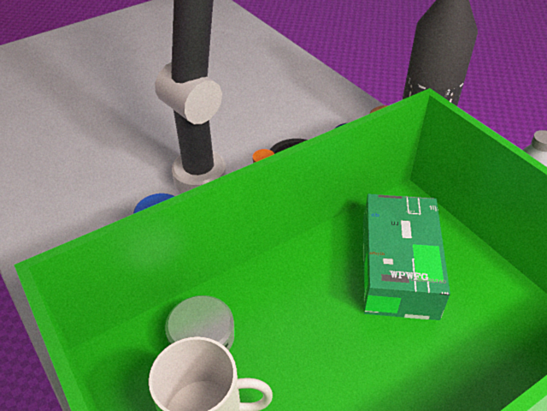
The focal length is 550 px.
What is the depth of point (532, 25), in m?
2.587
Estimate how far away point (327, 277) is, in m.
0.774
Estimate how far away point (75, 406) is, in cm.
47.3
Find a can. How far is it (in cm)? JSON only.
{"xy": [201, 320], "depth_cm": 68.6}
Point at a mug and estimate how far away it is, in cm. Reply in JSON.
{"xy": [201, 379], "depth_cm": 66.0}
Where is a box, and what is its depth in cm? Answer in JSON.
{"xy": [403, 258], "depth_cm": 72.0}
